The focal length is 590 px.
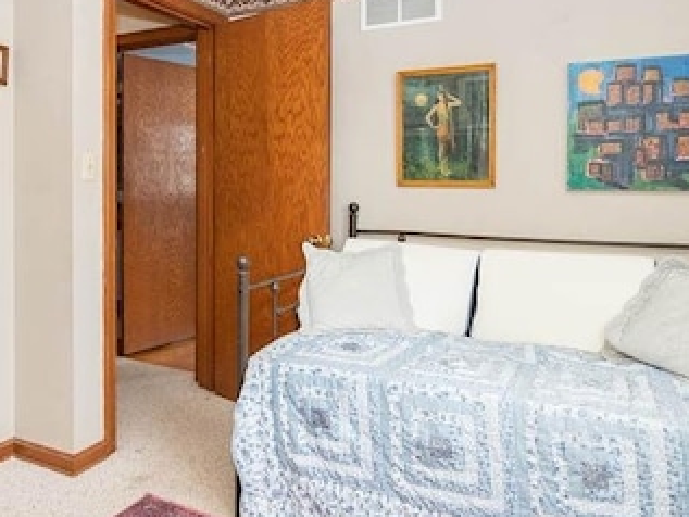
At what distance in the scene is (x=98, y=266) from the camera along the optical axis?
2556 millimetres

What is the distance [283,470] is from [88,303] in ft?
3.68

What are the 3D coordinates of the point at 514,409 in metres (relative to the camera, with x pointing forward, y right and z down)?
(1.79, 0.47, 0.42)

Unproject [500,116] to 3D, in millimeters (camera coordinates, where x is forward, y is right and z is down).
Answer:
(2797, 730, -690)

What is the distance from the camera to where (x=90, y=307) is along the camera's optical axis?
8.30 ft

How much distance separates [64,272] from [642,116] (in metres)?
2.56

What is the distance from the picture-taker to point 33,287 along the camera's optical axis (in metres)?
2.53

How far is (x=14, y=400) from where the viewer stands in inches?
104

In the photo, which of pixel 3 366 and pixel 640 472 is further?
pixel 3 366

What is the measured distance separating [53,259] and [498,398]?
1877mm

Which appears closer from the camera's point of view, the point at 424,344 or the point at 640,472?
the point at 640,472

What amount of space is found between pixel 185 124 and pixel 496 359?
3.41 meters

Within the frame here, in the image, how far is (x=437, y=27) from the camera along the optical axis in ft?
9.40

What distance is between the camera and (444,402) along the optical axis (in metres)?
1.86

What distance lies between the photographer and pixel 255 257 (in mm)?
3239

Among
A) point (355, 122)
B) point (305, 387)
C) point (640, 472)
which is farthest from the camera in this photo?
point (355, 122)

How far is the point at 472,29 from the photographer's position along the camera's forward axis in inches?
110

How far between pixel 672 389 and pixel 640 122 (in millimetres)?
1209

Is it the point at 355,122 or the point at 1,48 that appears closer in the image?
the point at 1,48

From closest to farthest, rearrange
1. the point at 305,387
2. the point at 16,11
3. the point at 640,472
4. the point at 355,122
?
1. the point at 640,472
2. the point at 305,387
3. the point at 16,11
4. the point at 355,122

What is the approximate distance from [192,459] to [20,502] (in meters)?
0.70

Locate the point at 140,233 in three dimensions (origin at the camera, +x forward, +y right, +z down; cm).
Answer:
(430, -155, -20)

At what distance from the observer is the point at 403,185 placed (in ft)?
9.94
